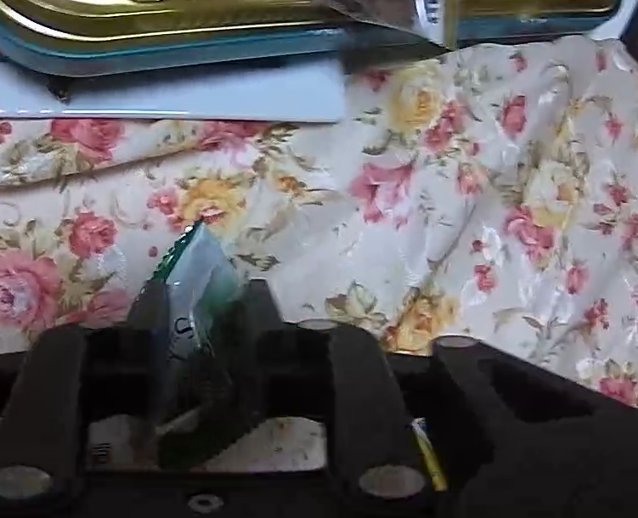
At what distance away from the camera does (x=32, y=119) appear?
19.2 centimetres

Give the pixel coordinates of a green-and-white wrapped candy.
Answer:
[196, 297]

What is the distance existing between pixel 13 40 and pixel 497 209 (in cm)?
19.0

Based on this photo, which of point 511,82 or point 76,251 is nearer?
point 76,251

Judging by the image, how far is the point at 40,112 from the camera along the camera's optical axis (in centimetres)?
18.9

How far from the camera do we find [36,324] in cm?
19.8

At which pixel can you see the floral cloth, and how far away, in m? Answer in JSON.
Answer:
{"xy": [455, 205], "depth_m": 0.238}

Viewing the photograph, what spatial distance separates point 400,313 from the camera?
231 mm

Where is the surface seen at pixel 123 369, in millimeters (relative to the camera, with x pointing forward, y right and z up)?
(103, -32, -19)

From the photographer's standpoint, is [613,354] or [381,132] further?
[613,354]

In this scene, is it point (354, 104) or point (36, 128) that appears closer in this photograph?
point (36, 128)

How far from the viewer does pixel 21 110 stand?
18.7 centimetres

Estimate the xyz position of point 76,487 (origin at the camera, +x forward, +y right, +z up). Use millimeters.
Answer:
(62, -25, -26)

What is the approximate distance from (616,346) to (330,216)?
0.15 metres

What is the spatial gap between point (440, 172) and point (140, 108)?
0.374 feet

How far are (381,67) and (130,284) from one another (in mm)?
122

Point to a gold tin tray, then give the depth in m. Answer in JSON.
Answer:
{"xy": [288, 9], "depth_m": 0.188}

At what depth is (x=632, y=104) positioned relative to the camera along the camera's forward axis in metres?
0.28

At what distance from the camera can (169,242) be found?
215 mm

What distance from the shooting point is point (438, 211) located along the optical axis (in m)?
0.24
